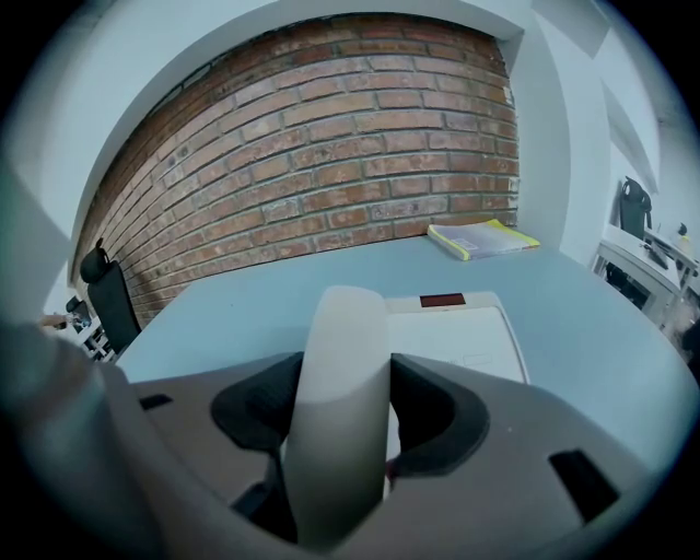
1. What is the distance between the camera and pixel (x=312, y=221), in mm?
455 millimeters
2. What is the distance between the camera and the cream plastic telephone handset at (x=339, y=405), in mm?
71 millimeters
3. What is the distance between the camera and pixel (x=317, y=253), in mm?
498 millimeters
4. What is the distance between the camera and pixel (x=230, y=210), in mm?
429 millimeters
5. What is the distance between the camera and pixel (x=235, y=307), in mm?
322 millimeters
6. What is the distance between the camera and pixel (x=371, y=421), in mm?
68 millimeters
